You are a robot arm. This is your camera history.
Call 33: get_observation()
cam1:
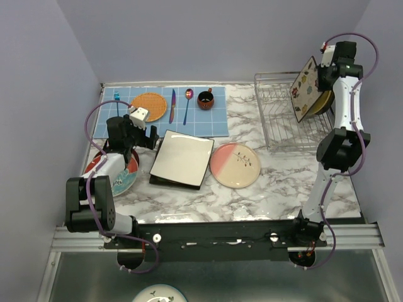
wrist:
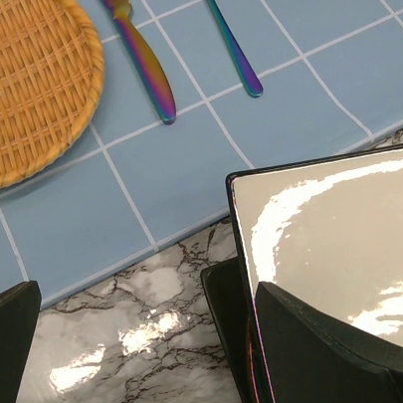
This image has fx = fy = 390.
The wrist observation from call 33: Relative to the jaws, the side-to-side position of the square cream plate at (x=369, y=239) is 113 mm right.
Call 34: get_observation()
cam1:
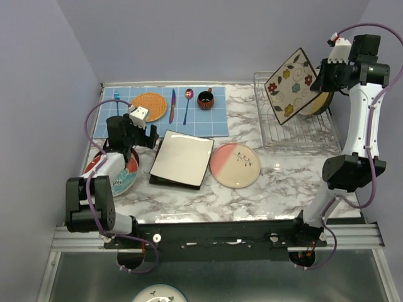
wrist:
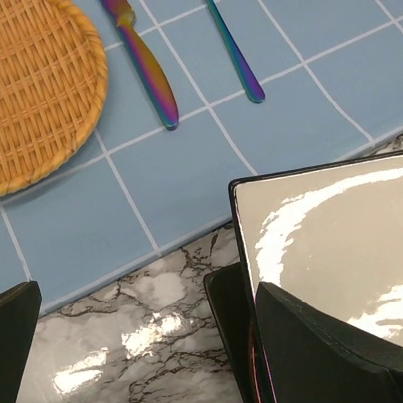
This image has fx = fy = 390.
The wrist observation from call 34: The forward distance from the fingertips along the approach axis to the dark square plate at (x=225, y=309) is 37 mm.
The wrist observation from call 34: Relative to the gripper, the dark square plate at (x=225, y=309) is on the right.
